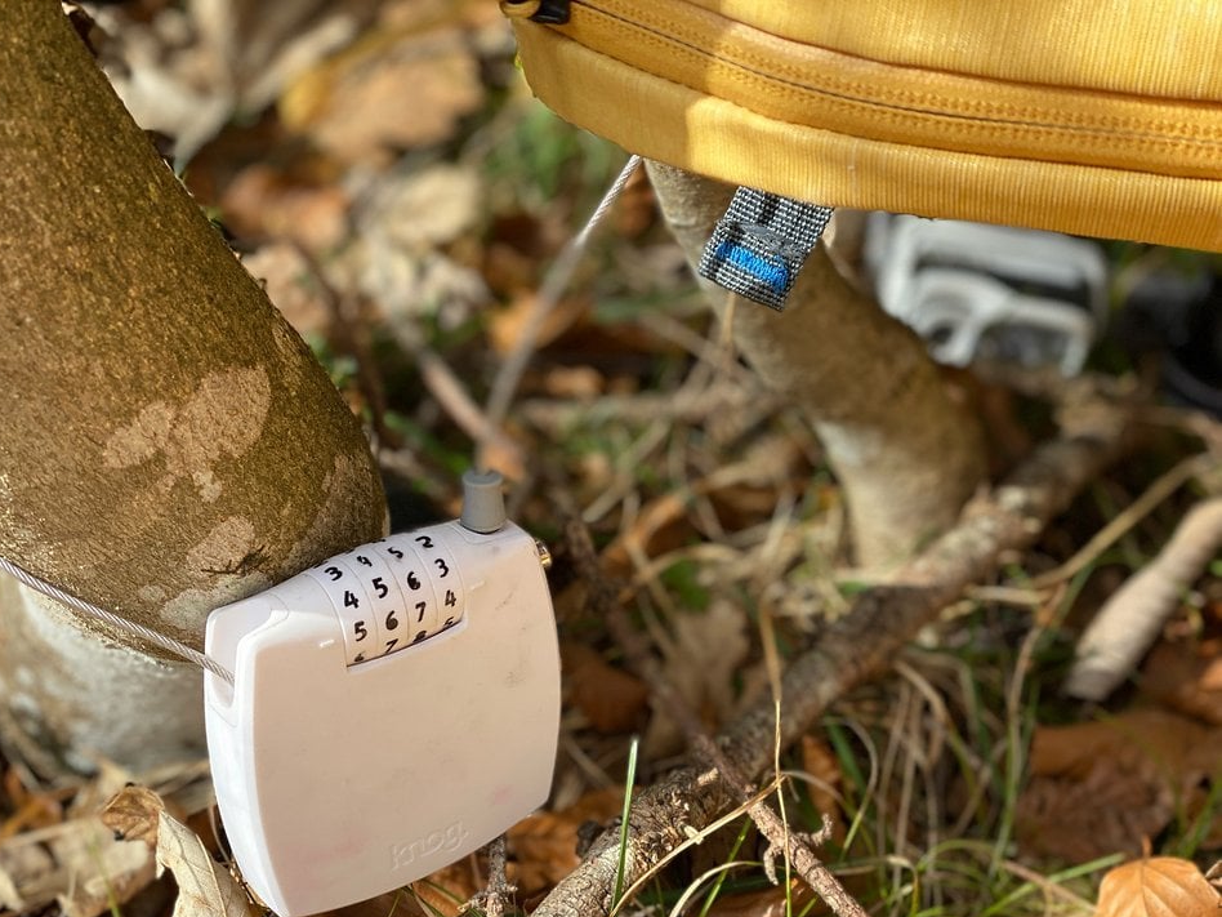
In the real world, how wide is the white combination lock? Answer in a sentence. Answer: To fit around the white combination lock, the fingers should spread 7.2 cm.
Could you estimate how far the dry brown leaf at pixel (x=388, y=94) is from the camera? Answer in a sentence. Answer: The camera is separated from the dry brown leaf at pixel (x=388, y=94) by 73.6 cm.
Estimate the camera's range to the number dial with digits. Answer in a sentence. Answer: Along the camera's viewing axis, the number dial with digits is 37.8 cm out.
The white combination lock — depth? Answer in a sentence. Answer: Looking through the camera, the white combination lock is about 38.6 cm away.
